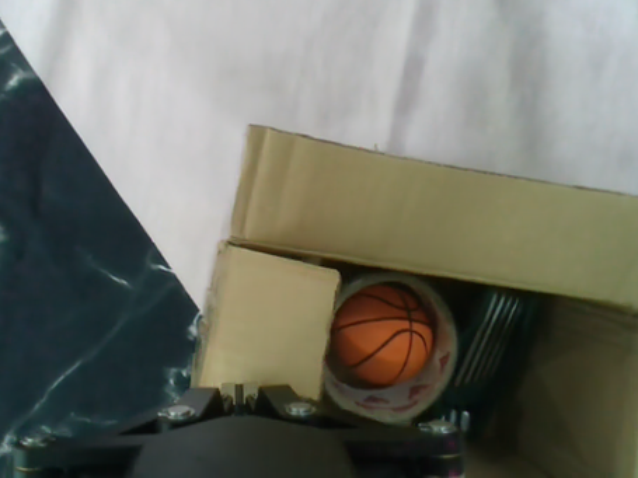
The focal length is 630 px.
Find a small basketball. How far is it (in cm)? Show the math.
Position in the image: (382, 332)
Opposite edges: (382, 285), (382, 386)
Span in the image = 386 - 285 = 101 px
Actual span ≈ 5.9 cm
Distance = focal length * actual span / span in the image = 630 * 5.9 / 101 = 36.8 cm
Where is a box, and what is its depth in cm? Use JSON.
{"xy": [338, 203], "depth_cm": 26.5}
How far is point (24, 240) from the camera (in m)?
0.411
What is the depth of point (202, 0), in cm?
41.6
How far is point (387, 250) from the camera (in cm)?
27.5
